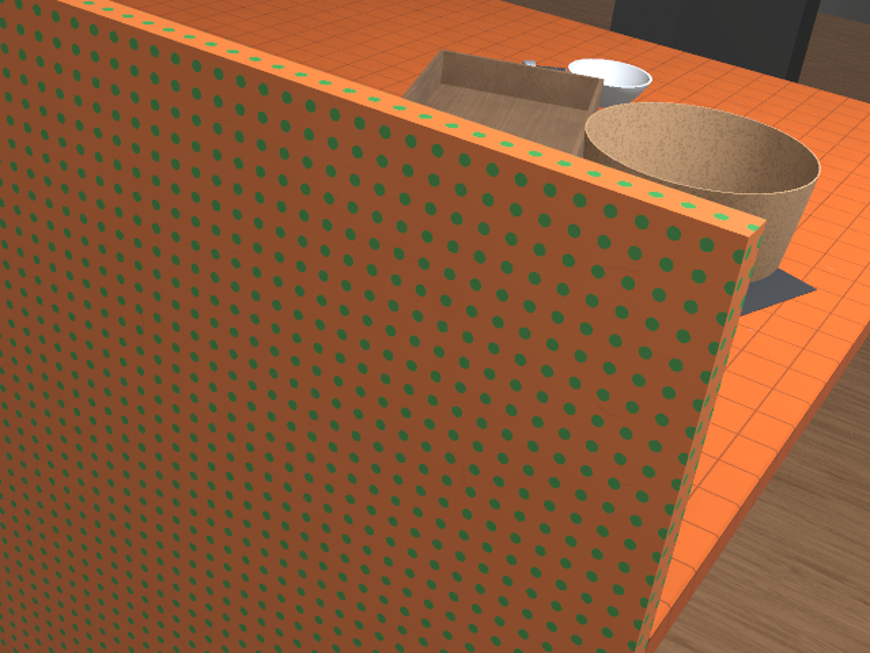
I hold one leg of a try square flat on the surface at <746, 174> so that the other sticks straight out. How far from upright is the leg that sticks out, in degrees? 83
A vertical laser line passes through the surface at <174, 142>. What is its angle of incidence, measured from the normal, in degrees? 90
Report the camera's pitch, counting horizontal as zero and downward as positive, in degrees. 30
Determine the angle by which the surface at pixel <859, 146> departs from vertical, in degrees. 90
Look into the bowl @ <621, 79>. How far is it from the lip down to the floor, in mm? 27
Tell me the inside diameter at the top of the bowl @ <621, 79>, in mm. 88
